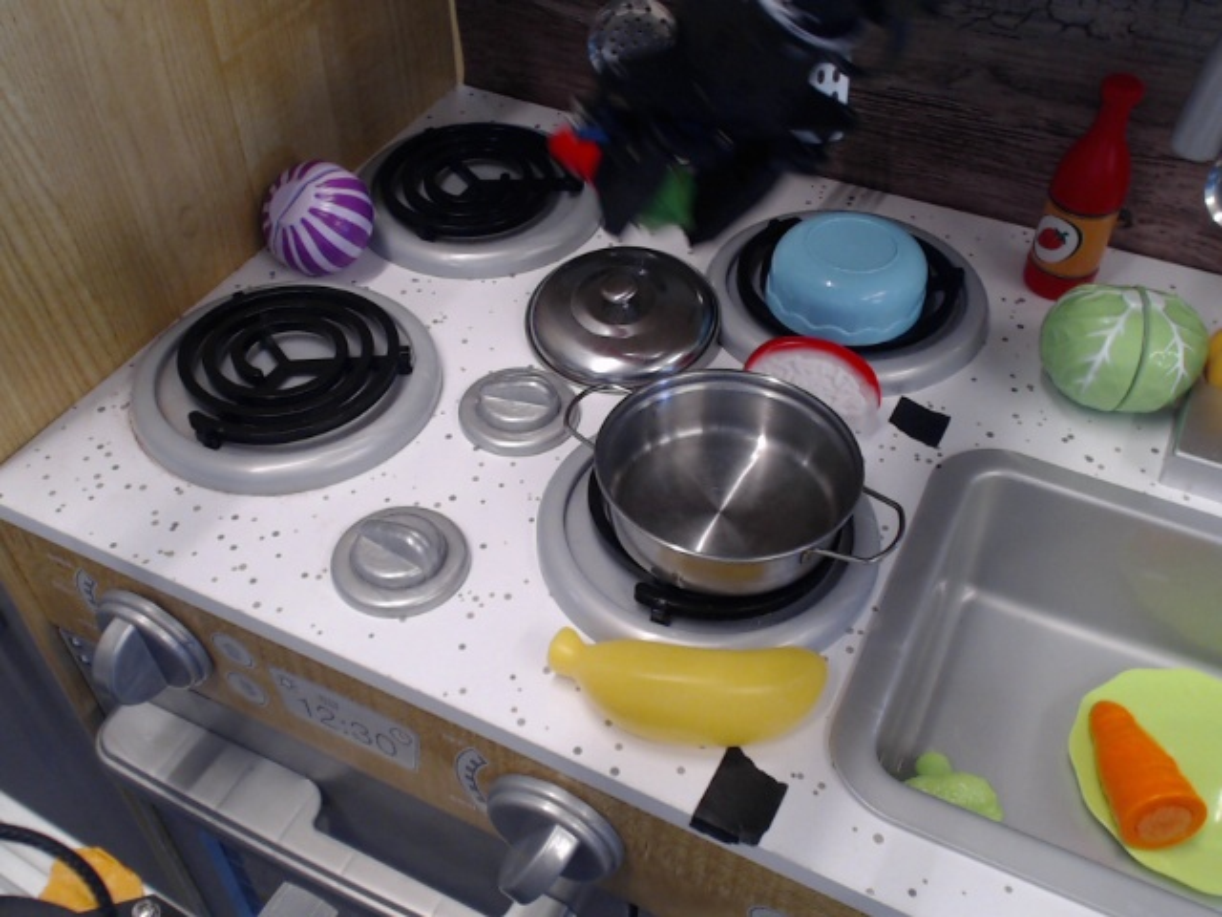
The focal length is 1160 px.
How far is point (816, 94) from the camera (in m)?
0.411
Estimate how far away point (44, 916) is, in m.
0.261
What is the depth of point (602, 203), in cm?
42.8
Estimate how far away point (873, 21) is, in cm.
34.3
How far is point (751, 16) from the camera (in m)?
0.357
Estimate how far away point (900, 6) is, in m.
0.344
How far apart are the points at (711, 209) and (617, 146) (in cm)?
5.5
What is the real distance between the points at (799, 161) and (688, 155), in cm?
4.5
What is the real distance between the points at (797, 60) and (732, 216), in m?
0.077
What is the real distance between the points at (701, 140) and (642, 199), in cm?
2.9
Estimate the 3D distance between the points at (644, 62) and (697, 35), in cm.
2.2
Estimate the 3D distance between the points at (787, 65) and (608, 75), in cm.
5.7
